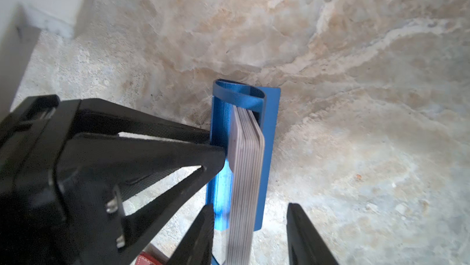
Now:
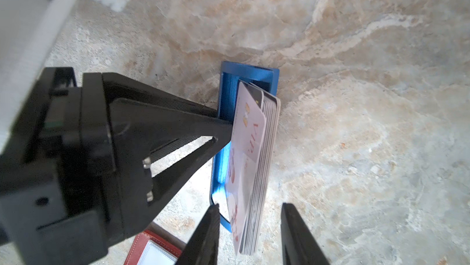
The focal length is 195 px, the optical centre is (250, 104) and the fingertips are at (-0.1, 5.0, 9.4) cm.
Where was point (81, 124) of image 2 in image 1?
[19, 171]
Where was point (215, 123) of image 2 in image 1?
[202, 151]
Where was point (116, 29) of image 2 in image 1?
[113, 49]
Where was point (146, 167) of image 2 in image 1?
[111, 211]
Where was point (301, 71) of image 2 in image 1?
[305, 90]
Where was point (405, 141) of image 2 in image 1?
[440, 176]
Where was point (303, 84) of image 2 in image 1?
[308, 105]
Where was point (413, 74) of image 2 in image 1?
[450, 93]
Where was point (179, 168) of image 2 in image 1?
[163, 204]
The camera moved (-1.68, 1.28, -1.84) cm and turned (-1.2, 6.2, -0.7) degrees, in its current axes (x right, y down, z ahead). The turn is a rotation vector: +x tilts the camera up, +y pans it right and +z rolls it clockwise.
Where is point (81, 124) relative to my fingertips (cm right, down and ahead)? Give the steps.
Match in image 1: (19, 171)
Lens distortion: small
With the camera's turn undone = (19, 171) rotated by (1.2, -6.2, 0.7) degrees = (-38, 173)
Parallax in x = -38 - 81 = -119 px
Pixels from centre = -38 - 250 = -288 px
Depth = (focal length × move right - pixels from centre × move ahead) / parallax = (195 × (-1.68) - (-288) × (-1.84)) / (-119) = (-327.6 - 529.92) / (-119) = -857.52 / (-119) = 7.2 cm
Right of the camera = (x - centre x) × depth / focal length = (81 - 250) × 7.2 / 195 = -6.2 cm
Down from the camera = (y - centre y) × depth / focal length = (124 - 104) × 7.2 / 195 = 0.7 cm
From the fingertips = (right, down, depth) - fingertips = (-6.2, 0.7, 7.2) - (-0.1, 5.0, 9.4) = (-6.1, -4.3, -2.2) cm
Between the fingers? no
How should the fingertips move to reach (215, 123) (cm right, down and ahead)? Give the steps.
Match in image 1: (202, 151)
Lens distortion: small
With the camera's turn undone = (202, 151) rotated by (1.2, -6.2, 0.7) degrees = (179, 147)
Parallax in x = 179 - 215 = -36 px
Pixels from centre = 179 - 250 = -71 px
Depth = (focal length × move right - pixels from centre × move ahead) / parallax = (195 × (-1.68) - (-71) × (-1.84)) / (-36) = (-327.6 - 130.64) / (-36) = -458.24 / (-36) = 12.7 cm
Right of the camera = (x - centre x) × depth / focal length = (215 - 250) × 12.7 / 195 = -2.3 cm
Down from the camera = (y - centre y) × depth / focal length = (123 - 104) × 12.7 / 195 = 1.2 cm
From the fingertips = (right, down, depth) - fingertips = (-2.3, 1.2, 12.7) - (-0.1, 5.0, 9.4) = (-2.2, -3.8, 3.3) cm
Between the fingers? no
